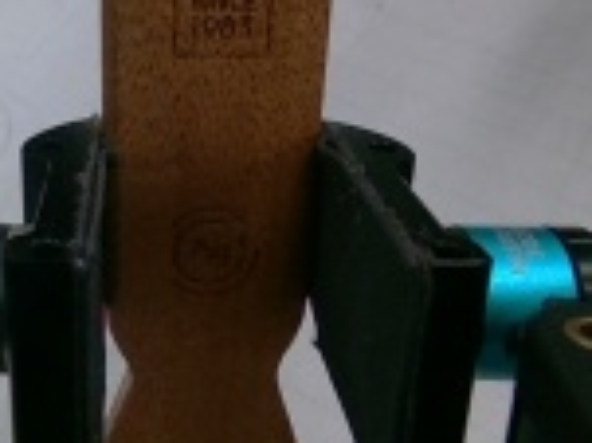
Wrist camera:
- Can you tell how far the wooden spatula at column 213, row 72 is from the camera? Use a full sentence.
- The wooden spatula at column 213, row 72 is at a depth of 0.086 m.
- Estimate, in the real 3D scene, the distance from the wooden spatula at column 213, row 72 to point column 225, row 339. Use a full sentence.
- A straight line from the wooden spatula at column 213, row 72 to point column 225, row 339 would be 0.031 m long.
- How far away does point column 378, row 96 sit from the point where this was shot? Use a full sentence.
- The camera is separated from point column 378, row 96 by 0.343 m.
